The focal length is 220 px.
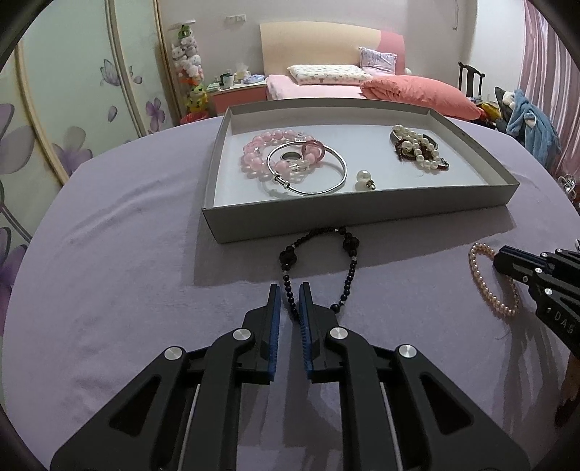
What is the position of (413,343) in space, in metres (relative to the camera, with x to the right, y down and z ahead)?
(0.070, 0.062, 0.102)

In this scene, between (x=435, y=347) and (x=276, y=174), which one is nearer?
(x=435, y=347)

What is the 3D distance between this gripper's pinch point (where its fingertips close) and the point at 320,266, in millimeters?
26

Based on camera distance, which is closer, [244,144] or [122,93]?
[244,144]

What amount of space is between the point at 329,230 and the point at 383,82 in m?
1.35

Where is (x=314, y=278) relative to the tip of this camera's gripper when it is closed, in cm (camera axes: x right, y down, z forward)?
(1.6, -0.9, 0.3)

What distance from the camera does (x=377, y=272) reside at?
13.3cm

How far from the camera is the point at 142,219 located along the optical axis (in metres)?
0.17

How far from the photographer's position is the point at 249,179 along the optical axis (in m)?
0.20

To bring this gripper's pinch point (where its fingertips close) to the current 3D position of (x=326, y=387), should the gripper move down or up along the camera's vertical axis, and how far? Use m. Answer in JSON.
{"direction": "down", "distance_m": 0.042}

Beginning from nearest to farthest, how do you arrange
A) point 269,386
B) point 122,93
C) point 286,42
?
point 269,386, point 122,93, point 286,42

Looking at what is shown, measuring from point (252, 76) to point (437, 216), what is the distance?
81.19 inches

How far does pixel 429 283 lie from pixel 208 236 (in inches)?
6.26

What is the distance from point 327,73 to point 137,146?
1659mm

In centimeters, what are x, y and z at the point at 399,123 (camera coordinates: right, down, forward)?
(16.8, -17.1, 28.1)

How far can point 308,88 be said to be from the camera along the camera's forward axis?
1327 millimetres

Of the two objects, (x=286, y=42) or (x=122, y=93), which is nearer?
(x=122, y=93)

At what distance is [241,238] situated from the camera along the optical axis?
0.490 ft

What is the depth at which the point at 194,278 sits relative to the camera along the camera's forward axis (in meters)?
0.14

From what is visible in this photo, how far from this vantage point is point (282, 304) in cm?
12.3

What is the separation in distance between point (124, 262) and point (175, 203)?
0.231 feet

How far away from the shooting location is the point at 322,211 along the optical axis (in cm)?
13.8

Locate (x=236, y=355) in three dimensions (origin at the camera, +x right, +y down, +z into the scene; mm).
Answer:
(-18, 40, 65)

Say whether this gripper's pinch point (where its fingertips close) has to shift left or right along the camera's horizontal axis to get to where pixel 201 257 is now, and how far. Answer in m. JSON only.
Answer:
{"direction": "left", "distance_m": 0.061}

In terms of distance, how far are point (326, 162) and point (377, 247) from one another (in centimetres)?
10.5

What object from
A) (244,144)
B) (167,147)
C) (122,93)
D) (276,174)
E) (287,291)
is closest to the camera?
(287,291)

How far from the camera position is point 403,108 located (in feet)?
0.91
